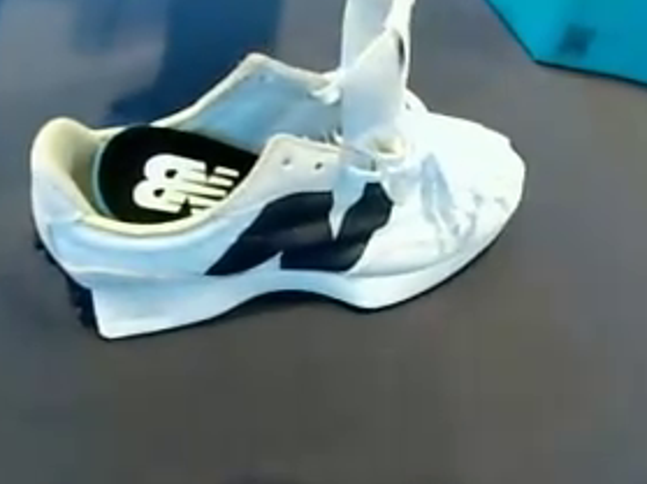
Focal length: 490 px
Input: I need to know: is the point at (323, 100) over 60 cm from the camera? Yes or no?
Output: no
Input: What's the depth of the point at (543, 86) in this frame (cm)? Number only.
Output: 43.9
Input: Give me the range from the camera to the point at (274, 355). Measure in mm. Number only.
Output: 267
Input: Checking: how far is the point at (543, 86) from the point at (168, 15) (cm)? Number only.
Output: 37.7
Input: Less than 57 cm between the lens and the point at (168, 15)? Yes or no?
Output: yes
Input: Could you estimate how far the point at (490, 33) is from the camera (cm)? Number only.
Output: 48.0
